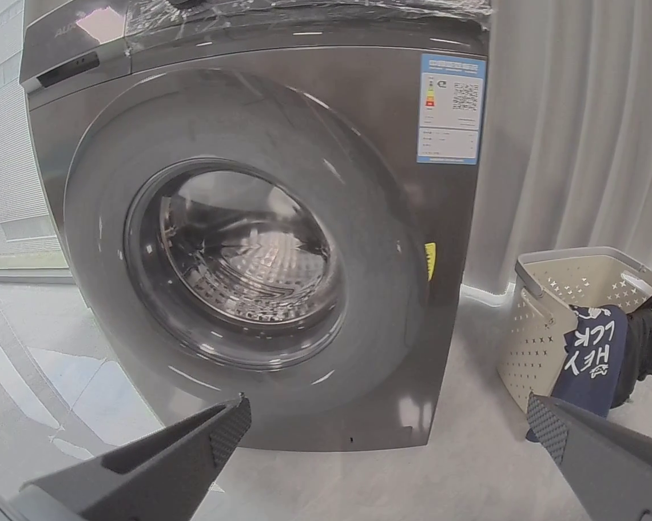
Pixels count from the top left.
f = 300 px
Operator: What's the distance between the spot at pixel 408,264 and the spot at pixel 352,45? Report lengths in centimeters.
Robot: 22.6 cm.
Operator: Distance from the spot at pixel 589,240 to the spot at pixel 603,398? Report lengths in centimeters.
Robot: 75.4 cm.
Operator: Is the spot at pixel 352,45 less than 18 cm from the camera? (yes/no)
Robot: No.
